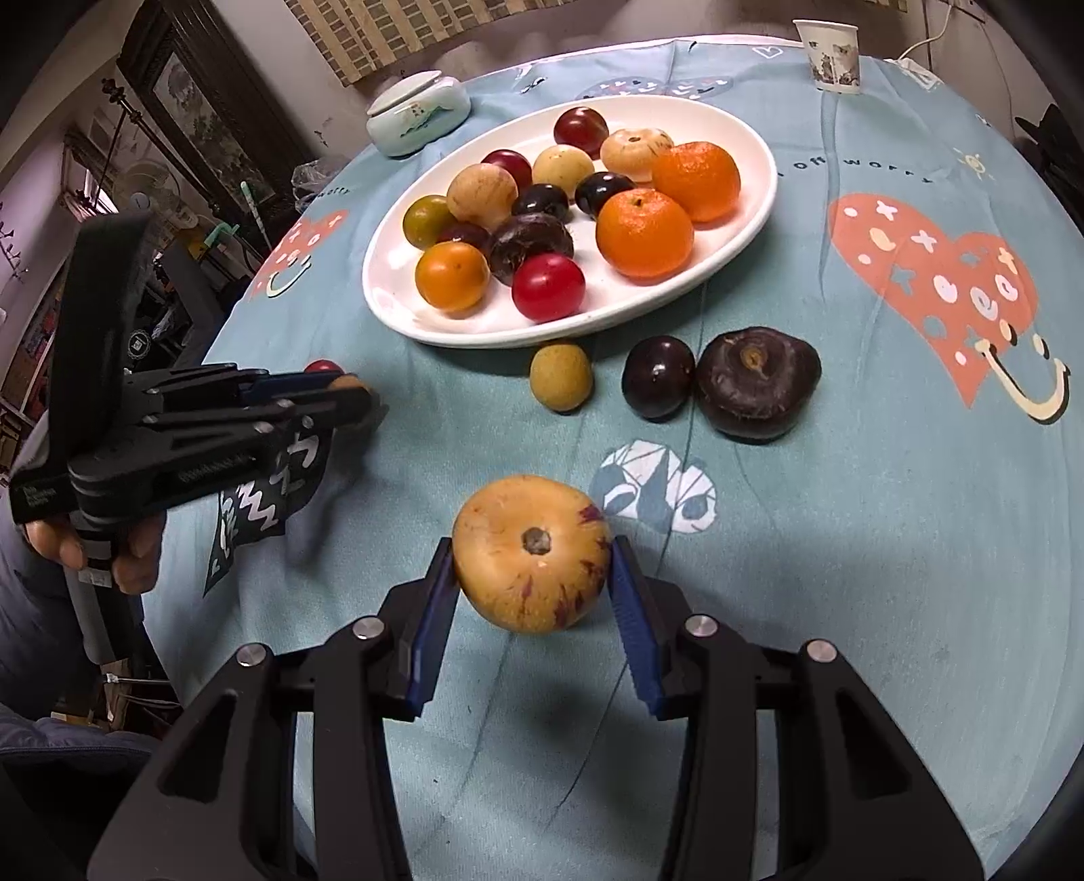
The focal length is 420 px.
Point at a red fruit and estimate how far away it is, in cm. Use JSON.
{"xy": [547, 286], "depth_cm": 16.7}
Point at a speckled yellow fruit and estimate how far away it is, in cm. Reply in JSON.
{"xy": [528, 539], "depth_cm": 10.4}
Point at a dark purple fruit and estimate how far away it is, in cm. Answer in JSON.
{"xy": [758, 377], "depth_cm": 12.6}
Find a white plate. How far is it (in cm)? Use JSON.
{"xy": [400, 307], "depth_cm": 21.8}
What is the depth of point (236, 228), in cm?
121.7
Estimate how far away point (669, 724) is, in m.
0.106
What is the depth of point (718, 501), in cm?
13.4
